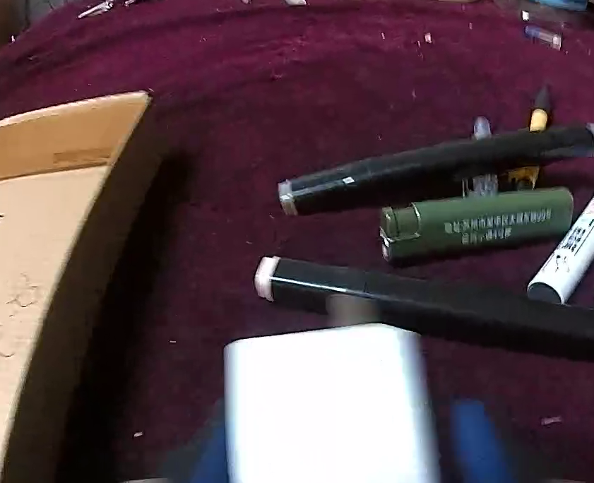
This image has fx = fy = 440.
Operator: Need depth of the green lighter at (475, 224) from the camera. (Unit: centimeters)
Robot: 14.5 centimeters
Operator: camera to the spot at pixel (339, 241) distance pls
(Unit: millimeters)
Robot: 163 millimeters
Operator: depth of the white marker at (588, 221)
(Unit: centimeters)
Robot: 14.4 centimeters
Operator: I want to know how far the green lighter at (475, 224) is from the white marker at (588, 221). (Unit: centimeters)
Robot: 5.1 centimeters
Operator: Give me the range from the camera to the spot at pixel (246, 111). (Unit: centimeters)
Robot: 23.3 centimeters
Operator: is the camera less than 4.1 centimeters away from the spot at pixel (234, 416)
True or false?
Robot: false
